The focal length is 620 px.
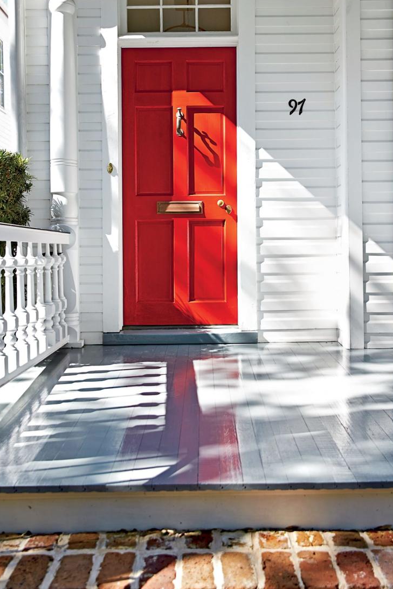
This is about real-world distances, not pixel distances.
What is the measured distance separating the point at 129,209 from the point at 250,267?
1080mm

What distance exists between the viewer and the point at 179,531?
2.08 meters

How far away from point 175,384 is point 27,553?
166cm

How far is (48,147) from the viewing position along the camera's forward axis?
4.95 metres

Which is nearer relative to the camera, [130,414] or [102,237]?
[130,414]

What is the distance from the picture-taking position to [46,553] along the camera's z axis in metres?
1.94

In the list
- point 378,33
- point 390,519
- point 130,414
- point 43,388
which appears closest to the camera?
point 390,519

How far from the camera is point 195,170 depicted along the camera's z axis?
495cm

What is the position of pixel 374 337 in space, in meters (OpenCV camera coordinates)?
(1.34, 0.32, 4.66)

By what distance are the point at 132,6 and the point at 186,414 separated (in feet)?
11.8

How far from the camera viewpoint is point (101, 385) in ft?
11.6

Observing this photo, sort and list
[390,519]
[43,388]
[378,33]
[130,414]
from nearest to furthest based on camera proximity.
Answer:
[390,519] → [130,414] → [43,388] → [378,33]

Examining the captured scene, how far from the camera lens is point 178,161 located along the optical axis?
4.93m

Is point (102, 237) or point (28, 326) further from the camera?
point (102, 237)

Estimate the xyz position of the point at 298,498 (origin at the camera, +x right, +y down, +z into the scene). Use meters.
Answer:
(0.34, 0.67, 2.07)

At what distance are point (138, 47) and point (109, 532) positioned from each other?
3.96 meters

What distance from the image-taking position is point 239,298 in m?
4.94

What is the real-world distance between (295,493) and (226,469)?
0.86 feet

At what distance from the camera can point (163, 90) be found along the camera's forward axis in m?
4.92

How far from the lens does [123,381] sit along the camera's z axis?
3.62 metres

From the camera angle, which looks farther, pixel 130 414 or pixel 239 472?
pixel 130 414

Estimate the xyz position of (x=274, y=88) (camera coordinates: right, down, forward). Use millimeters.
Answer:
(617, -1638, 4834)

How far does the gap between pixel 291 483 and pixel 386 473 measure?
1.11ft
